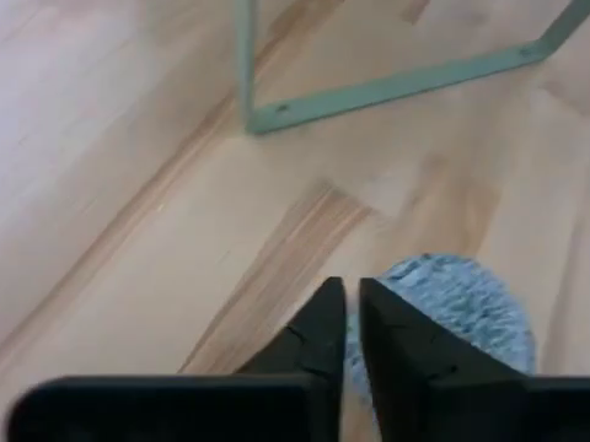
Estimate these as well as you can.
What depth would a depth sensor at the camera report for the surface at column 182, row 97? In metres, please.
0.200
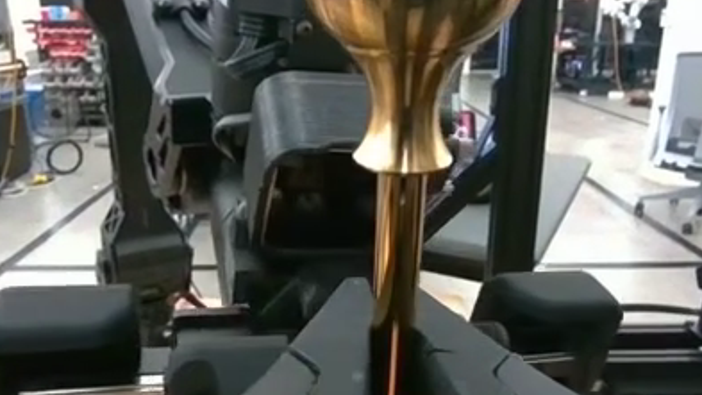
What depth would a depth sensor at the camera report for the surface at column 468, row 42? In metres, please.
0.079
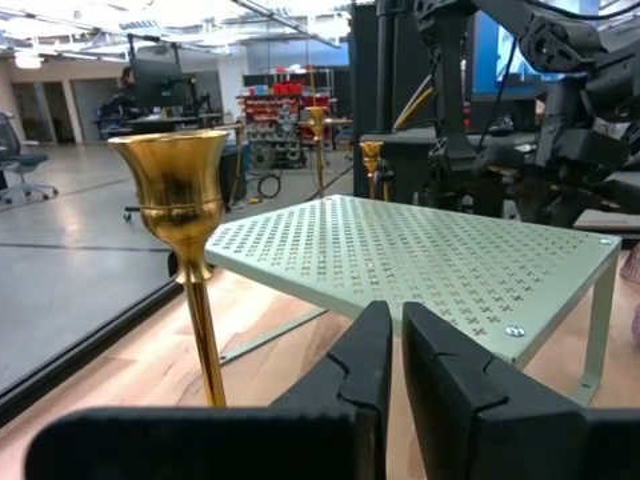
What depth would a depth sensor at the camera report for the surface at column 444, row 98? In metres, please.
0.632
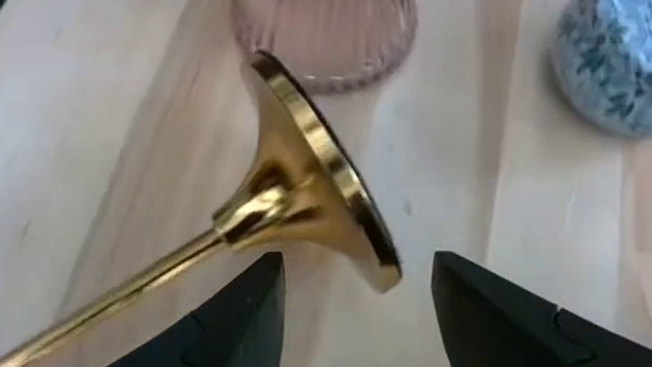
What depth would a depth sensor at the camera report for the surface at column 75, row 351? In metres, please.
0.131
